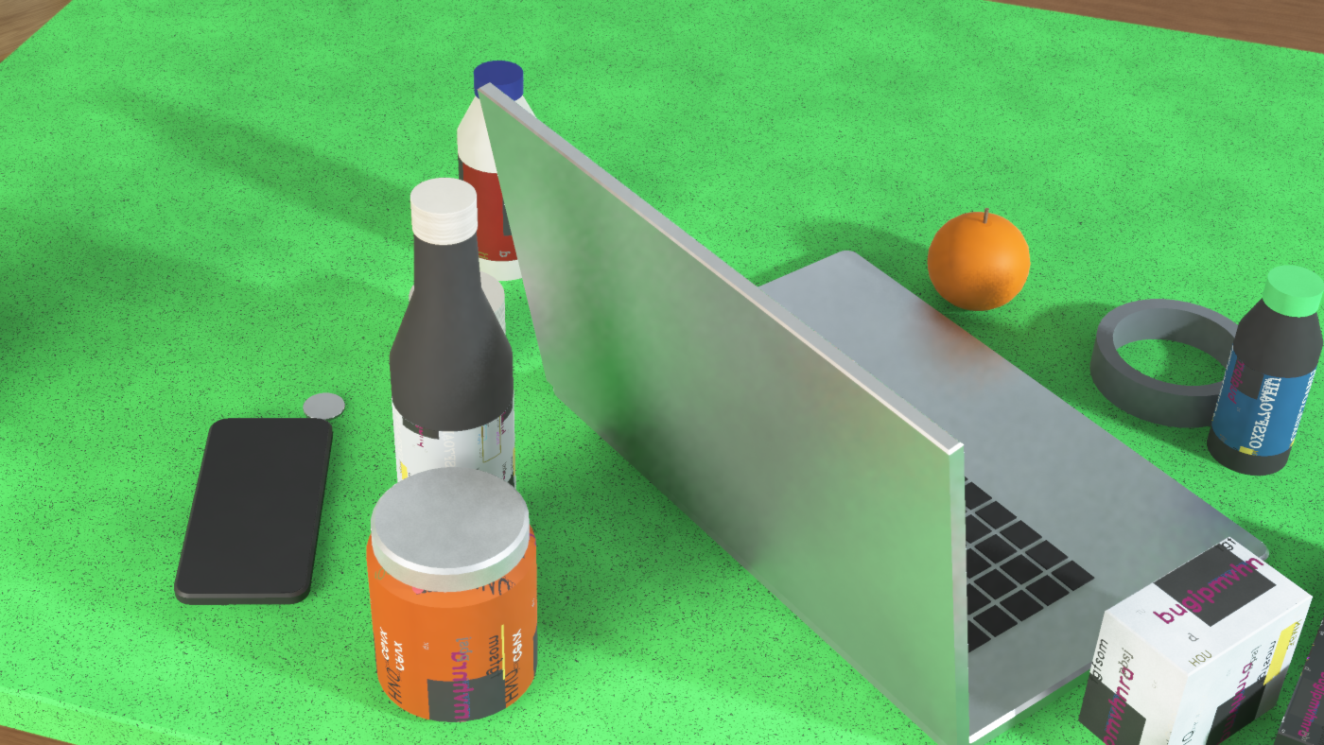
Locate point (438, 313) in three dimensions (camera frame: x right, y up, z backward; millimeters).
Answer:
(-105, 28, -901)

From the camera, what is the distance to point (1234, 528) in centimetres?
104.4

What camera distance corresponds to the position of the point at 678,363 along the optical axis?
95.1 cm

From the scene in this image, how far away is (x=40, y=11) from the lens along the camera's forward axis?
80.26 inches

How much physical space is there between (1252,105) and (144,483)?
0.850 m

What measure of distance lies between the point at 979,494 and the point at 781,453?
19.5 centimetres

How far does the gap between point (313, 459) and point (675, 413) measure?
21.8 cm

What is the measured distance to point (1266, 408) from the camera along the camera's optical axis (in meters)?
1.066

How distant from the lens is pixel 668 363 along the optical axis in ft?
3.156

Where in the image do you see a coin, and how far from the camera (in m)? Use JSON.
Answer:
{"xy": [323, 407], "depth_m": 1.116}

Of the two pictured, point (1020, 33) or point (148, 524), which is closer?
point (148, 524)

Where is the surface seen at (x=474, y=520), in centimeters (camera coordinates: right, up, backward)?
(-8.7, -6.9, -89.5)

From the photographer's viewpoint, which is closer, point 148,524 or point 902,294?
point 148,524

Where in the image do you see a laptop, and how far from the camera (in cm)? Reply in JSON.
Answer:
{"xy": [844, 446], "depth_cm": 84.3}

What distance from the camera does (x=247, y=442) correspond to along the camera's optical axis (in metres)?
1.079

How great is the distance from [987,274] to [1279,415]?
19.7cm

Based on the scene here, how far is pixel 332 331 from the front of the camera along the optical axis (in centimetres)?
117.5

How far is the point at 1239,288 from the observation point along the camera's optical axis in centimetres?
124.0

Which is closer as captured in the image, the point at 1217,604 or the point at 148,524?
the point at 1217,604
